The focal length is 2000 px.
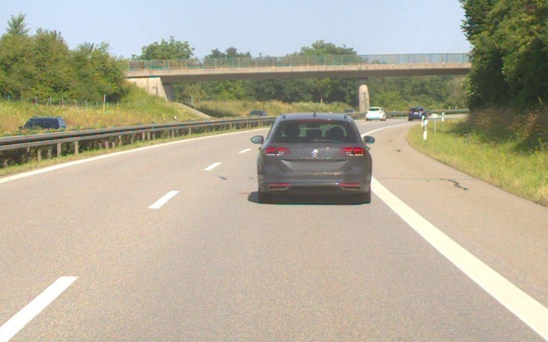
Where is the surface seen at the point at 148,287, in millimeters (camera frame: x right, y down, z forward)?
(-1031, 954, 16440)

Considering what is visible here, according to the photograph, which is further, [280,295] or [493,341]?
[280,295]

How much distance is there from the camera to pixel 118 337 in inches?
514

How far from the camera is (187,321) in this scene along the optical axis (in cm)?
1403

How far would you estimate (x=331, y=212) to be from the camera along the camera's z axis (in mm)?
28155

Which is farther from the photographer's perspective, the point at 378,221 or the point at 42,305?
the point at 378,221

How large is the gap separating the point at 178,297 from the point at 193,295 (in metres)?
0.19

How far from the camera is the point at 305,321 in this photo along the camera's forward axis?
1407cm

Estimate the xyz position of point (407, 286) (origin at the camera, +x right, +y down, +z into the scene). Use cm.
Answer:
(112, 97, 1681)

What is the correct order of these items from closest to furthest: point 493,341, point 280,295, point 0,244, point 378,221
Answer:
1. point 493,341
2. point 280,295
3. point 0,244
4. point 378,221

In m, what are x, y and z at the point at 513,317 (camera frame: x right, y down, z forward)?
(1.75, 1.06, 14.63)

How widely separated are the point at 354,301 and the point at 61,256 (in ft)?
15.3

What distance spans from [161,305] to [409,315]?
1909mm

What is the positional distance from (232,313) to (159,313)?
1.75ft

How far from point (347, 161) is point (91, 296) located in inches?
526

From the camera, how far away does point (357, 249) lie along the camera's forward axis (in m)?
20.9

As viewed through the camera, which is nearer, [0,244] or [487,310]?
[487,310]

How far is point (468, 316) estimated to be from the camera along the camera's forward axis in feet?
48.0

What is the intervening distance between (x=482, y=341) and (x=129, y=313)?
2.79 metres

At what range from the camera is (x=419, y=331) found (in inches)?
535

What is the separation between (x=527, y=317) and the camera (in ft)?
47.6

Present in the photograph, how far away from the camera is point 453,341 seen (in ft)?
42.7

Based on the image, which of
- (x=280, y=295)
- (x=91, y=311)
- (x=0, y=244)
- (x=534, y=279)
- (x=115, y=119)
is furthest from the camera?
(x=115, y=119)
